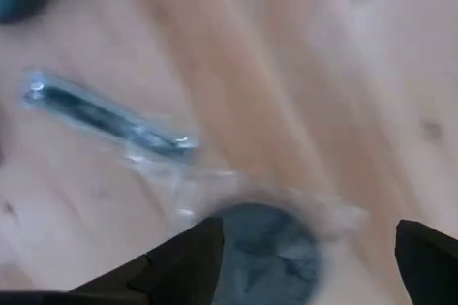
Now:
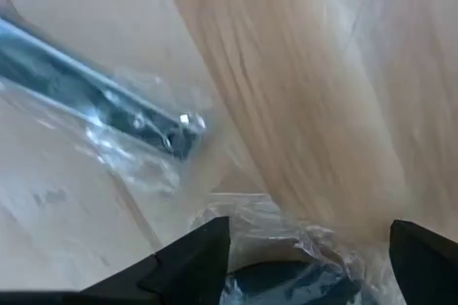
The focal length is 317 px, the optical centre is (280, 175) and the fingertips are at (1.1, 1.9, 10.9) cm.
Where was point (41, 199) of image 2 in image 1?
[92, 196]
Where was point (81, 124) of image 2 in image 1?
[123, 146]
